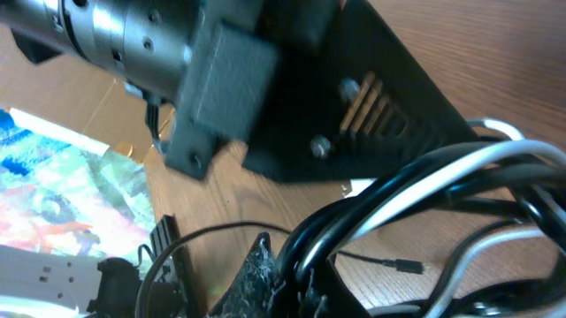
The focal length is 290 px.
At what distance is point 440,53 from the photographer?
34.6 cm

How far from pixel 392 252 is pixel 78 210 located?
98.7 cm

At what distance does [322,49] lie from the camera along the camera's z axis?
76 millimetres

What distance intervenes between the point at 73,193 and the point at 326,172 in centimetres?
102.5

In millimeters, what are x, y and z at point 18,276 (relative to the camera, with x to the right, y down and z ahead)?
(-287, 131, 312)

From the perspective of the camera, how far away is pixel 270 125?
0.279ft

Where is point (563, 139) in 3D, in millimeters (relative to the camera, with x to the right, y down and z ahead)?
(236, -15, 237)

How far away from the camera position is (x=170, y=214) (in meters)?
0.643

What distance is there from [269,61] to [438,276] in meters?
0.274

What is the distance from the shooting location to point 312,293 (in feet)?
0.206

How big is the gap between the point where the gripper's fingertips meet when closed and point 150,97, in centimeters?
7.6

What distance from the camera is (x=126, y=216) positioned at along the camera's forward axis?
0.996 metres

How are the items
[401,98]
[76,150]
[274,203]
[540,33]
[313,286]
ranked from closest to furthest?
[313,286]
[401,98]
[540,33]
[274,203]
[76,150]

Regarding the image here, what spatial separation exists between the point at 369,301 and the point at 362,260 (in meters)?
0.041

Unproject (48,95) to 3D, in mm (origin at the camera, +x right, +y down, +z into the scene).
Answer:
(-590, -157, 722)

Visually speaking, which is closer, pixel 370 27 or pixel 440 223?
pixel 370 27

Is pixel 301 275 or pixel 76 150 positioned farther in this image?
pixel 76 150

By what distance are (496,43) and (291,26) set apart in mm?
341

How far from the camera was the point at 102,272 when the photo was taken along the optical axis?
1.267ft

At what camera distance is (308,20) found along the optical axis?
0.069 metres

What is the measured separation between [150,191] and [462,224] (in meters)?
0.725

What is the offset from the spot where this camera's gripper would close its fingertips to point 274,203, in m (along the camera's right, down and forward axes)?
(-0.009, 0.035, 0.341)

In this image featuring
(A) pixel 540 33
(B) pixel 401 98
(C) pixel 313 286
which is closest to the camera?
(C) pixel 313 286

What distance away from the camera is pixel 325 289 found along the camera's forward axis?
6.1cm

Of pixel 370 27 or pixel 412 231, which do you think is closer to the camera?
pixel 370 27

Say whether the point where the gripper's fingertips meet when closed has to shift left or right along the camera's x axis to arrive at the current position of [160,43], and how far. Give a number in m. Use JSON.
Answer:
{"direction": "left", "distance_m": 0.037}

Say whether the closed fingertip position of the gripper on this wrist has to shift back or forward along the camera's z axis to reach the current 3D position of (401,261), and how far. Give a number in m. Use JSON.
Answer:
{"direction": "forward", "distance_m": 0.188}
